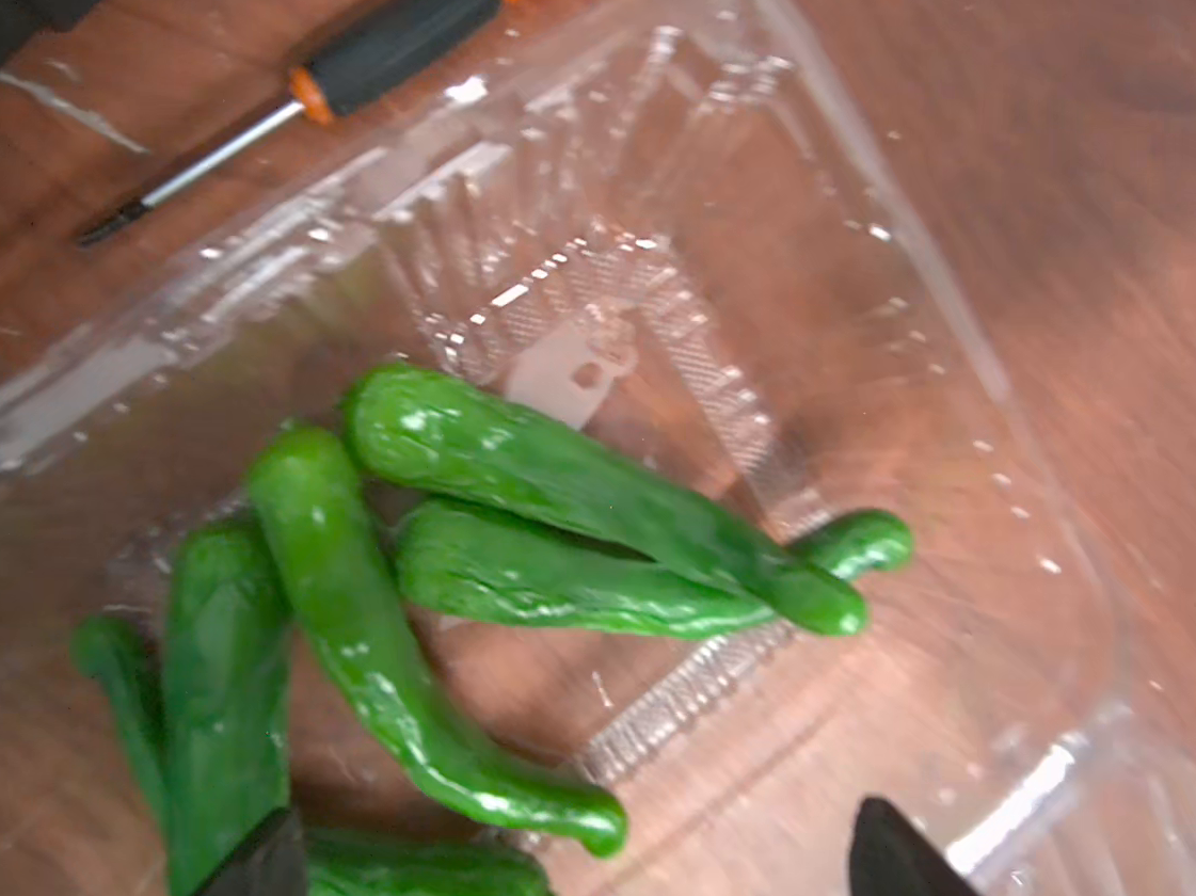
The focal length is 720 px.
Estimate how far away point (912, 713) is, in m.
0.170
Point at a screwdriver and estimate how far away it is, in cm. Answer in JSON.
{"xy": [412, 31], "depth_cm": 14.5}
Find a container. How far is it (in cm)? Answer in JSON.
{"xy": [633, 235], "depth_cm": 16.2}
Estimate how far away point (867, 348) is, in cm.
17.0
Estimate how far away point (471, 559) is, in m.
0.137
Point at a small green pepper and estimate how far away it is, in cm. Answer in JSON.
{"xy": [462, 768], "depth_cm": 13.5}
